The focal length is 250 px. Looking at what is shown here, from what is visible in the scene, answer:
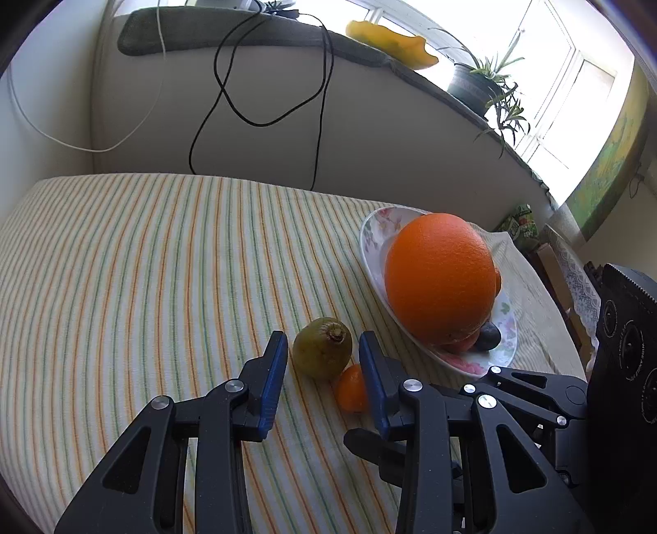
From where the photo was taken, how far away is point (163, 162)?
13.04 inches

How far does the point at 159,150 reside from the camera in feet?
1.023

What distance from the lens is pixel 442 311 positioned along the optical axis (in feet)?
0.350

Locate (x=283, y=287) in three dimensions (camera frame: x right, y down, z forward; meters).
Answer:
(-0.027, 0.010, 0.168)

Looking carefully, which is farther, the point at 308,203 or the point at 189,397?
the point at 308,203

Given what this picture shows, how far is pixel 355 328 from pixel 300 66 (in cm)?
36.7

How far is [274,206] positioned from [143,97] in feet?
0.991

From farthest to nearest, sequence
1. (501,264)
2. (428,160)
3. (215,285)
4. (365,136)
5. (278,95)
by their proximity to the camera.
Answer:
(428,160), (365,136), (501,264), (278,95), (215,285)

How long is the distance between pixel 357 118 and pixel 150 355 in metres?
0.444

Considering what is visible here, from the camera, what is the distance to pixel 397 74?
0.319 meters

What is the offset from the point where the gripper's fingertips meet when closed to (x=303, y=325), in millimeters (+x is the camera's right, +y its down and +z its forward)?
(-12, -2, 25)

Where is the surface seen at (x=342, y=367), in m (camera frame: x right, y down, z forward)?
(0.010, 0.050, 0.127)

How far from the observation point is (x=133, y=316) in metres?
0.113

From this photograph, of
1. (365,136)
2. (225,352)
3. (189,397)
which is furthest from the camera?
(365,136)

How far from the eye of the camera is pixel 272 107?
1.072 ft

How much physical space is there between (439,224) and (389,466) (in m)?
0.118

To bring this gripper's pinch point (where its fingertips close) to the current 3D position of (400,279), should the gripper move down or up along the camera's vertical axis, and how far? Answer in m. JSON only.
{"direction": "up", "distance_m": 0.031}

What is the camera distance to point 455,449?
0.436 feet

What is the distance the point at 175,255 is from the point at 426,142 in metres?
0.507

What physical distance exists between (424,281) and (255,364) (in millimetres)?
83

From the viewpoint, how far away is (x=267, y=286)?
16.3 cm

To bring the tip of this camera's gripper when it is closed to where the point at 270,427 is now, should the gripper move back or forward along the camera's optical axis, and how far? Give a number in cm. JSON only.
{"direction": "back", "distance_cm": 5.9}

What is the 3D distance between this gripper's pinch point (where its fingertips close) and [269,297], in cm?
4.8

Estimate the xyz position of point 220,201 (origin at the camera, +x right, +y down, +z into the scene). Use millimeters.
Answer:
(-88, -61, 196)

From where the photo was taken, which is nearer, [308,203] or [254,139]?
[308,203]

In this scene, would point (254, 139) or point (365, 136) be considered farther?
point (365, 136)

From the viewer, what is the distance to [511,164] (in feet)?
1.762
